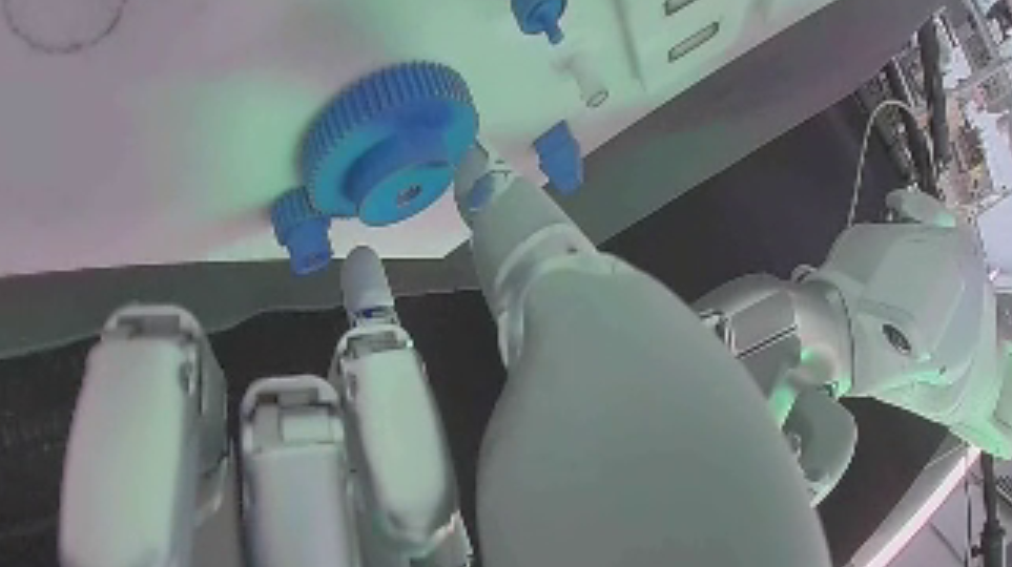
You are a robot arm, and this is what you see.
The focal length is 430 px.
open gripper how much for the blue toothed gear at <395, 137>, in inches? approximately 2.2 in
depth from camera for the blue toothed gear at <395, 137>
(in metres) approximately 0.119 m
